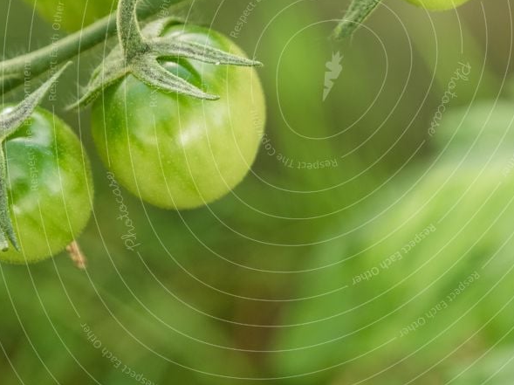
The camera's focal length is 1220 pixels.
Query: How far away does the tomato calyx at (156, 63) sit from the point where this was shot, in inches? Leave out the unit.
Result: 6.5
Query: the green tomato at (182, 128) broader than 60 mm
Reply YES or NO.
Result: NO.
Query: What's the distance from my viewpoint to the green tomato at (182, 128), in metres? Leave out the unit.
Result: 0.171
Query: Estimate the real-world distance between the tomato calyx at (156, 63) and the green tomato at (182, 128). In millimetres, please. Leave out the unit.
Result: 11
